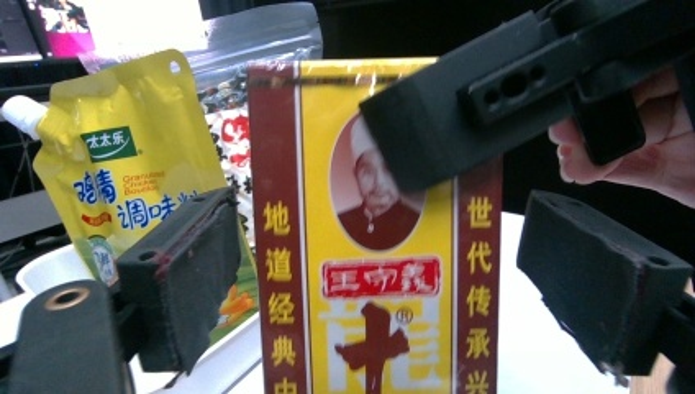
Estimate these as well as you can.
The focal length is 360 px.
more distant: the box @ (x=369, y=247) or point (x=217, y=363) - point (x=217, y=363)
viewer distance to point (x=572, y=357) - 260 mm
point (x=572, y=357) → the box @ (x=369, y=247) length - 247 mm
estimated depth of point (x=102, y=115) - 218 mm
